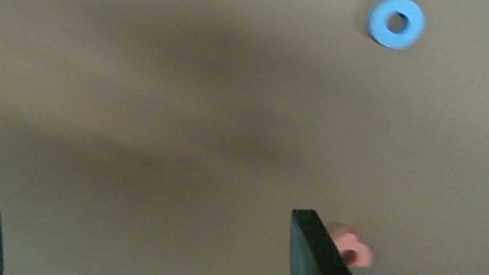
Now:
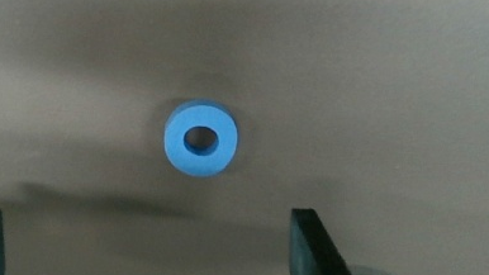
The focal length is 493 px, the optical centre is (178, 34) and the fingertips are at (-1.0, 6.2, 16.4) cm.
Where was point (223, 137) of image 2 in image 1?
[412, 20]
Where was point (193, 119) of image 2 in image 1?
[394, 6]
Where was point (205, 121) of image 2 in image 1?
[402, 8]
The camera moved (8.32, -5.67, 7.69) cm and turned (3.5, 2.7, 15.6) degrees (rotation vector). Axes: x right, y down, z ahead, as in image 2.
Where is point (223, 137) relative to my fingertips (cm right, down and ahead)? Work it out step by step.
In image 1: (412, 20)
Lens distortion: small
With the camera's turn undone = (412, 20) rotated by (-3.5, -2.7, -15.6) degrees = (376, -8)
Shift in x = 376 − 223 = 153 px
Pixels from centre = 376 − 178 = 198 px
Depth = (focal length × move right − pixels from centre × move ahead) ÷ shift = (493 × 8.32 − 198 × 7.69) ÷ 153 = (4101.76 − 1522.62) ÷ 153 = 2579.14 ÷ 153 = 16.9 cm
Right of the camera = (x − centre x) × depth ÷ focal length = (223 − 178) × 16.9 ÷ 493 = 1.5 cm
Down from the camera = (y − centre y) × depth ÷ focal length = (137 − 34) × 16.9 ÷ 493 = 3.5 cm
Offset = (right, down, depth) − fingertips = (1.5, 3.5, 16.9) − (-1.0, 6.2, 16.4) = (2.5, -2.7, 0.5) cm
If I closed now, would that point be between the fingertips? no
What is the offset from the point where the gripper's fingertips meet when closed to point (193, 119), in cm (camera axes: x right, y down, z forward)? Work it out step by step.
In image 1: (394, 6)
Lens distortion: small
With the camera's turn undone = (394, 6) rotated by (-3.5, -2.7, -15.6) degrees = (355, -17)
Shift in x = 355 − 193 = 162 px
Pixels from centre = 355 − 178 = 177 px
Depth = (focal length × move right − pixels from centre × move ahead) ÷ shift = (493 × 8.32 − 177 × 7.69) ÷ 162 = (4101.76 − 1361.13) ÷ 162 = 2740.63 ÷ 162 = 16.9 cm
Right of the camera = (x − centre x) × depth ÷ focal length = (193 − 178) × 16.9 ÷ 493 = 0.5 cm
Down from the camera = (y − centre y) × depth ÷ focal length = (119 − 34) × 16.9 ÷ 493 = 2.9 cm
Offset = (right, down, depth) − fingertips = (0.5, 2.9, 16.9) − (-1.0, 6.2, 16.4) = (1.5, -3.3, 0.5) cm
If I closed now, would that point be between the fingertips? no
